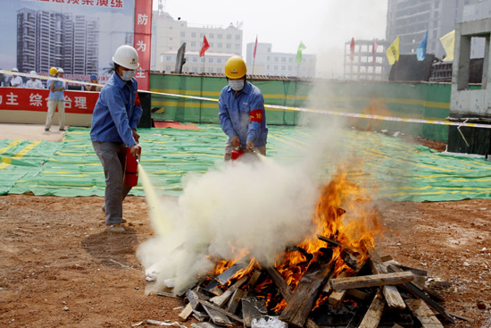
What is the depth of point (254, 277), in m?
4.094
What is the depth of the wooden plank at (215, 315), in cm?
371.9
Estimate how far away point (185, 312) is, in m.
3.841
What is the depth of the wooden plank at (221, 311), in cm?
380.8
